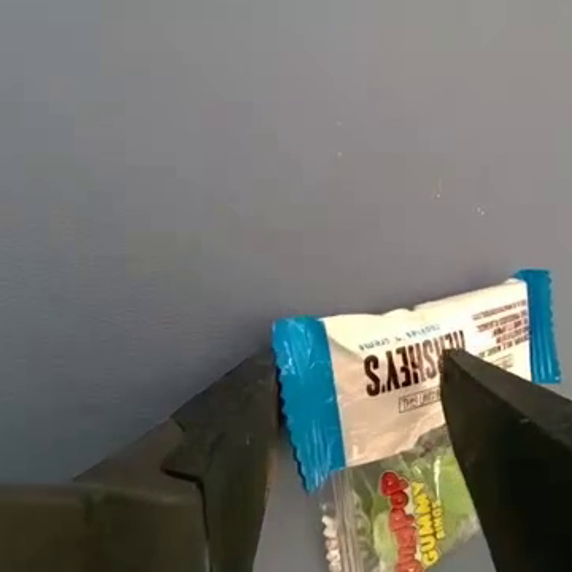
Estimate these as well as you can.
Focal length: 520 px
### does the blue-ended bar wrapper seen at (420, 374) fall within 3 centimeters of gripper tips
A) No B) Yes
B

